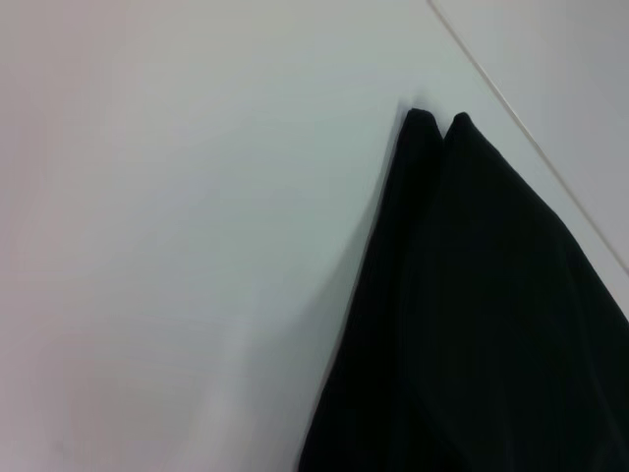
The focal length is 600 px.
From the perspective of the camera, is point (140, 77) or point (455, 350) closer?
point (140, 77)

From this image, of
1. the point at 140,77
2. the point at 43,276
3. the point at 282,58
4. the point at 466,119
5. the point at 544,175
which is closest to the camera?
the point at 43,276

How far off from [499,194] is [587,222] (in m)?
0.137

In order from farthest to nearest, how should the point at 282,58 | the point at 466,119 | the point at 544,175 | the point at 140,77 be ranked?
1. the point at 544,175
2. the point at 466,119
3. the point at 282,58
4. the point at 140,77

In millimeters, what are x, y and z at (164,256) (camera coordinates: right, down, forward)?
(-41, 5, 172)

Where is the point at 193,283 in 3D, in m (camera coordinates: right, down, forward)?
(-0.034, 0.013, 0.177)

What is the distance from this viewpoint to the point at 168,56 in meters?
0.187

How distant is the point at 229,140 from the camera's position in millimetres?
197

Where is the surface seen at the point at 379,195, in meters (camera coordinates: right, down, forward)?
(0.030, -0.018, 0.246)

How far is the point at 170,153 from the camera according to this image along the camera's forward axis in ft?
0.592

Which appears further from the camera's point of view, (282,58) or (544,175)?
(544,175)

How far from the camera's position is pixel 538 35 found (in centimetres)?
39.6

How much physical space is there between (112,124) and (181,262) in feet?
0.142

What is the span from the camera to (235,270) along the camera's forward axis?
0.188m

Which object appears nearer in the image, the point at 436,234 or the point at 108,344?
the point at 108,344

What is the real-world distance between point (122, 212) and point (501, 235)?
18.5 centimetres

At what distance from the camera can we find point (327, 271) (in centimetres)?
21.7

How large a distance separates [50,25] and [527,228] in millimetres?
230

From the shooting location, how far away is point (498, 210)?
0.285m

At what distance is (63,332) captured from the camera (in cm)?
14.8

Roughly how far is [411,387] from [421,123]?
0.118 m

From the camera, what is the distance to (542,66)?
391 millimetres

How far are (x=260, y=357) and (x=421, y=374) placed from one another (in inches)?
2.61
